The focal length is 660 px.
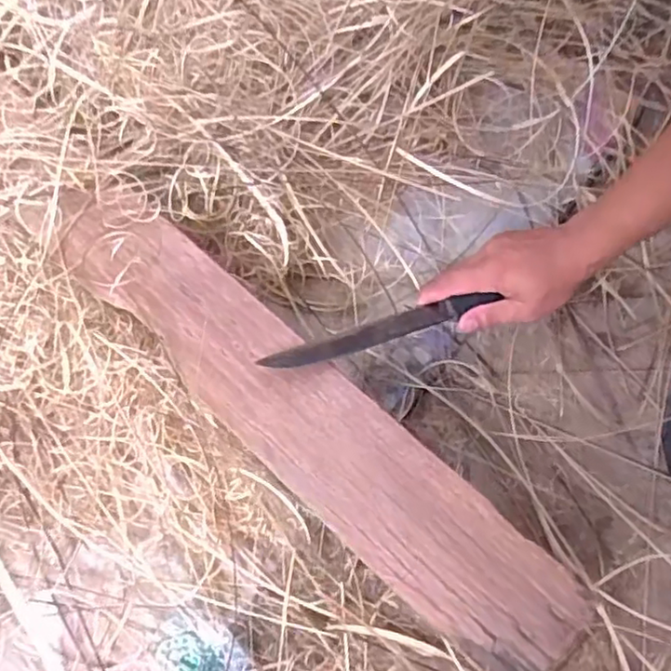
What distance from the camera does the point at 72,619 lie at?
666 mm

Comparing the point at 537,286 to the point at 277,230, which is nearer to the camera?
the point at 537,286

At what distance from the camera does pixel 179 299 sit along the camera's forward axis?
2.101ft

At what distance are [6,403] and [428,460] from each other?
1.562 ft

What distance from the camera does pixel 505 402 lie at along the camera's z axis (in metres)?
0.650

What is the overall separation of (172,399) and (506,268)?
0.351 metres

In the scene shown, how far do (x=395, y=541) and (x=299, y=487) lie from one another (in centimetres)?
9.2

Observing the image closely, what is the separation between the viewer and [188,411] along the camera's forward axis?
675mm

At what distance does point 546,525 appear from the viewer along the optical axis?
601mm

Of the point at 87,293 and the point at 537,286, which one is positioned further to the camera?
the point at 87,293

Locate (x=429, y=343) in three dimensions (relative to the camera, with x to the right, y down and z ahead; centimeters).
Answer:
(9.5, 0.8, 67.3)

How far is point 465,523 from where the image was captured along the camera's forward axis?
54.1 centimetres

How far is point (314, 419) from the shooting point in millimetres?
584

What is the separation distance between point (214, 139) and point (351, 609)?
0.468 meters

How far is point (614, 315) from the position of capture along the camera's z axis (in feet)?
2.178

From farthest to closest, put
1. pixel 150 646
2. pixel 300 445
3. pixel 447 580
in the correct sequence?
pixel 150 646 → pixel 300 445 → pixel 447 580

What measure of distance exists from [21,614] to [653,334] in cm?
68.8

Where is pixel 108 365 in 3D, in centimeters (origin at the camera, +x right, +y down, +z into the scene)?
(-23.6, 3.1, 69.2)

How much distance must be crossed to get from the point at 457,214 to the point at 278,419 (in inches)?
11.41

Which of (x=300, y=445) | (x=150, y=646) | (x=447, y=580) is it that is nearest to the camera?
(x=447, y=580)

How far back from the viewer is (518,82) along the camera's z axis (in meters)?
0.691

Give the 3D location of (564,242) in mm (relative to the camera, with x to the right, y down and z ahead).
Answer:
(203, -83, 588)
